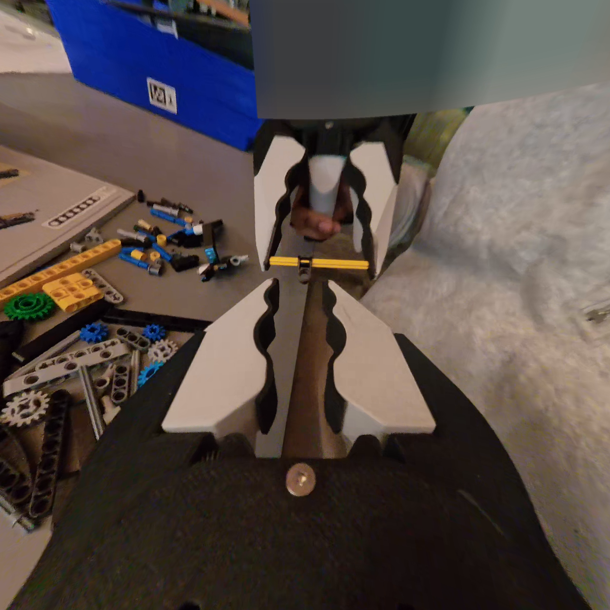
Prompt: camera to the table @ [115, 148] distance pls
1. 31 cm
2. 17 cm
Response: 1. 31 cm

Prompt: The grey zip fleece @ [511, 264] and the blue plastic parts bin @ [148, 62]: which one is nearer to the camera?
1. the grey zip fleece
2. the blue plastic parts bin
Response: 1. the grey zip fleece

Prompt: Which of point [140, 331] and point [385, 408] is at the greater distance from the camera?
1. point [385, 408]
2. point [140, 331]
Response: 2. point [140, 331]

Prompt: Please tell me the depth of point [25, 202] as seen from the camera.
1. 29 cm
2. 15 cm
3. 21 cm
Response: 3. 21 cm

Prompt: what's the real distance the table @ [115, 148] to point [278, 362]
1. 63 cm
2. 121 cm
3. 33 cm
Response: 3. 33 cm

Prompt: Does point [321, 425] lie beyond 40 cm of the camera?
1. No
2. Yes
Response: 1. No

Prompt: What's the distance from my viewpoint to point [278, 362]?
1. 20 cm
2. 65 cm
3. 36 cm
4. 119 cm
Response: 1. 20 cm

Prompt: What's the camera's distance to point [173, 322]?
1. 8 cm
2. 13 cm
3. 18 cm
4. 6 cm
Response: 3. 18 cm

